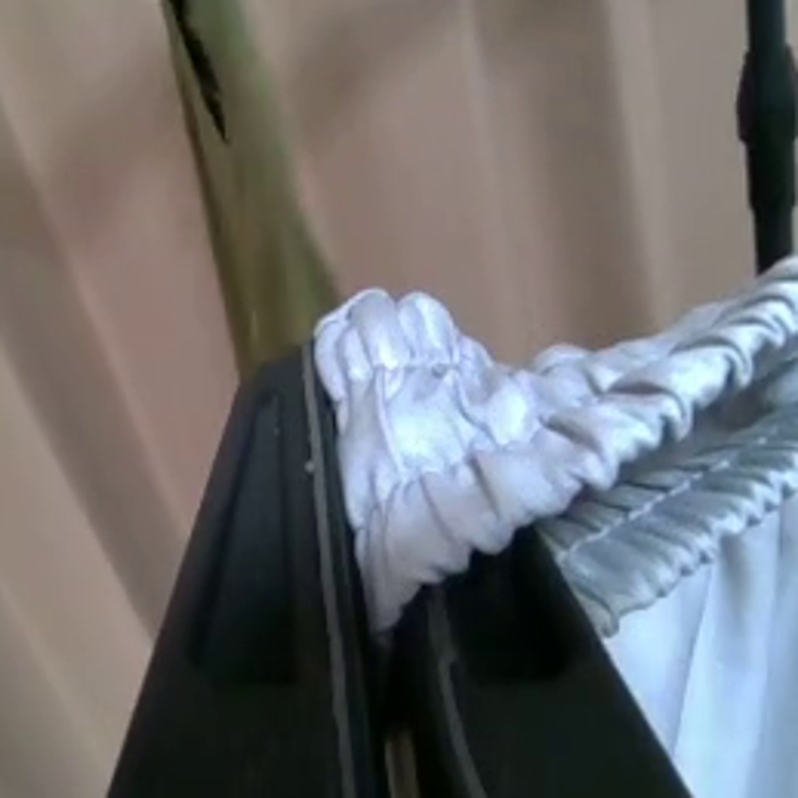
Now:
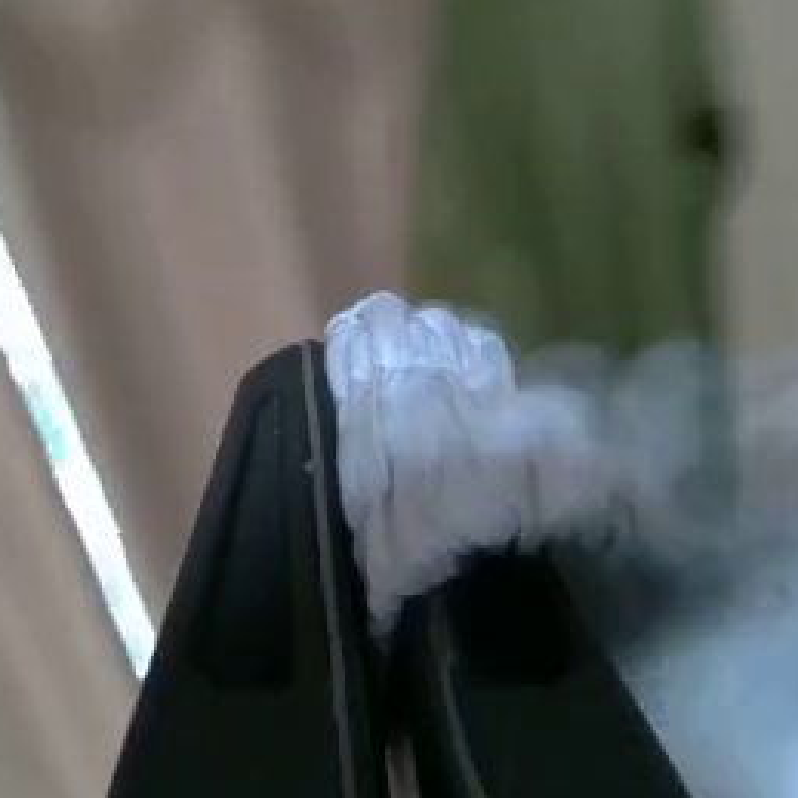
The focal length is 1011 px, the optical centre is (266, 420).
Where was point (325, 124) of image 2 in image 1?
[41, 297]
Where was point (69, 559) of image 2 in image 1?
out of view
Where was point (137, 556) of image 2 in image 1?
out of view
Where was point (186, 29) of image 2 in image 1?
out of view
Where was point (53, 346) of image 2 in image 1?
out of view
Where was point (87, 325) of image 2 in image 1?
out of view
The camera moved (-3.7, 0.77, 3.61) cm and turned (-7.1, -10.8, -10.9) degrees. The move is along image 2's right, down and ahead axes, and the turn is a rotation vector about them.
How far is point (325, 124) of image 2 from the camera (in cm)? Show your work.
In image 1: (41, 297)
Lens distortion: small
With the camera's turn undone = (41, 297) rotated by (7.1, 10.8, 10.9) degrees = (270, 149)
Shift in x = 270 − 325 = -55 px
Pixels from centre = 270 − 266 = 4 px
Depth = (focal length × move right − pixels from centre × move ahead) / shift = (1011 × (-3.7) − 4 × 3.61) / (-55) = (-3740.7 − 14.44) / (-55) = -3755.14 / (-55) = 68.3 cm
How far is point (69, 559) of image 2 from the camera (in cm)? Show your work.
In image 1: out of view, so can't triangulate
Depth ≈ 81.7 cm
